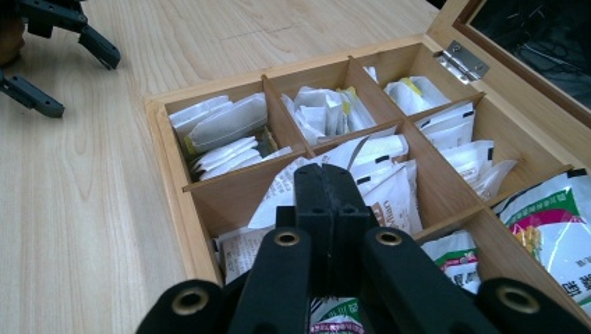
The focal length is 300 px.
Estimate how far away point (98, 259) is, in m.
0.206
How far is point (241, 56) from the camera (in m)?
0.345
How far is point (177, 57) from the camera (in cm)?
33.8
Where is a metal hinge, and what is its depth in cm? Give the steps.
Pixel: (456, 59)
Endpoints: (453, 72), (470, 52)
Size in the image = sqrt((470 - 453)^2 + (72 - 52)^2) = 26 px
Actual size: about 1.9 cm
Distance from the camera = focal length * actual size / size in the image = 300 * 1.9 / 26 = 21.9 cm
